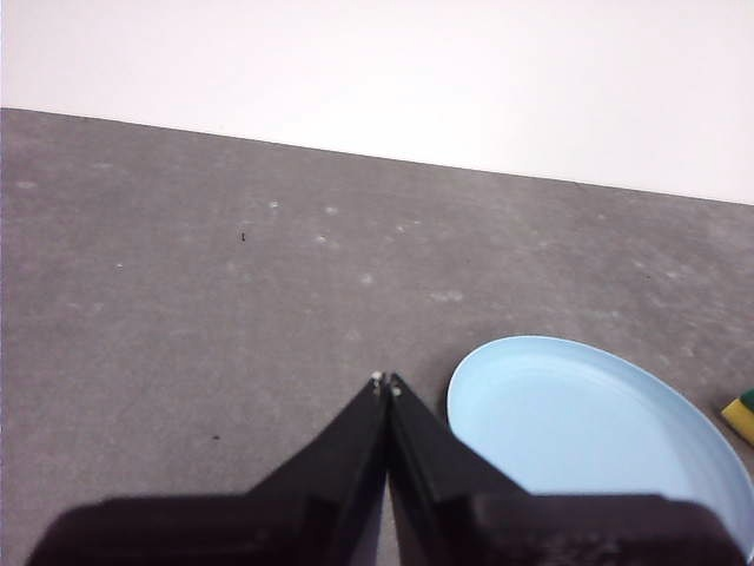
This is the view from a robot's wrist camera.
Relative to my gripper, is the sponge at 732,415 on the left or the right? Right
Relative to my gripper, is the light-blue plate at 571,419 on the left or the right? Right
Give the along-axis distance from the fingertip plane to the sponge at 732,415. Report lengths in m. 0.253 meters
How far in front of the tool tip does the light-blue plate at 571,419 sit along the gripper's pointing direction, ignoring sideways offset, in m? 0.226 meters
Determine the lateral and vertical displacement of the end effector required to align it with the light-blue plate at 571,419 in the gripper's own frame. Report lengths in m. 0.139 meters right and 0.163 meters down
